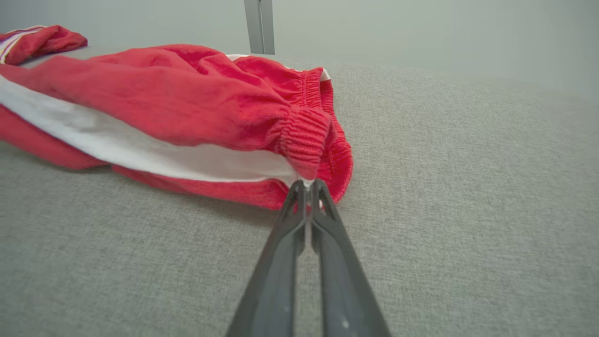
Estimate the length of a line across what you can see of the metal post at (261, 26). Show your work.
Real size ≈ 7.1 cm
Edge pixels: (247, 28), (273, 26)
Size in the image = √((273 - 247)² + (28 - 26)²) = 26 px
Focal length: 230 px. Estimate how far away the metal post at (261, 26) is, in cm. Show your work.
Distance = focal length × real size / size in the image = 230 × 7.1 / 26 = 62.8 cm
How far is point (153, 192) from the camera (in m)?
0.159
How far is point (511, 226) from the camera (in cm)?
14.7
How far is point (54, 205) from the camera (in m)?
0.151
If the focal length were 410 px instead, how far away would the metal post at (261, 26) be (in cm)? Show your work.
Distance = focal length × real size / size in the image = 410 × 7.1 / 26 = 112.0 cm
